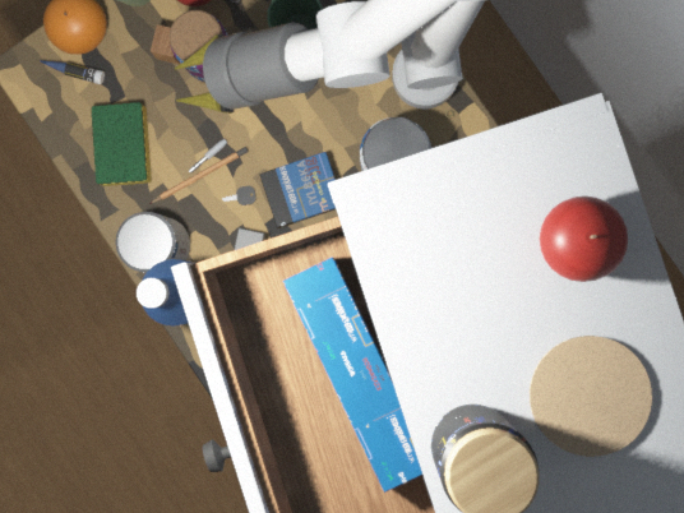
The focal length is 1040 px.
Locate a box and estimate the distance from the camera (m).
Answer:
(355, 370), 0.869 m

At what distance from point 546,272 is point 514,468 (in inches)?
7.55

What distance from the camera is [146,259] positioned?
49.46 inches

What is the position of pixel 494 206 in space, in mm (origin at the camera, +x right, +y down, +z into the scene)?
(118, -39, 805)

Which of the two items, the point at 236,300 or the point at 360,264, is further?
the point at 236,300

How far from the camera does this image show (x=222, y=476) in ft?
6.83

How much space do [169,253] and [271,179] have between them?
0.17 metres

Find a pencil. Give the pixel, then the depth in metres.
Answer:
(200,174), 1.361 metres

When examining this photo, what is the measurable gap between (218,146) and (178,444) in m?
0.91

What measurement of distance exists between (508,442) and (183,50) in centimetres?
75.9

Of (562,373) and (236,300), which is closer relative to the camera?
(562,373)

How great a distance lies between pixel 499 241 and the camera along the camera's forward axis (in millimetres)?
804

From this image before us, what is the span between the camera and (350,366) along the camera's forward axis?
0.87m

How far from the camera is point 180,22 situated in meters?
1.26

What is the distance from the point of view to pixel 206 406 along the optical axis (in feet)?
6.85

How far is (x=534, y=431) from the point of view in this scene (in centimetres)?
79.8

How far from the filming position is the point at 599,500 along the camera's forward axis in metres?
0.80

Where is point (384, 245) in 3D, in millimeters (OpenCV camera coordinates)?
(33, -8, 806)

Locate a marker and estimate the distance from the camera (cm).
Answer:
(77, 70), 135.9 cm
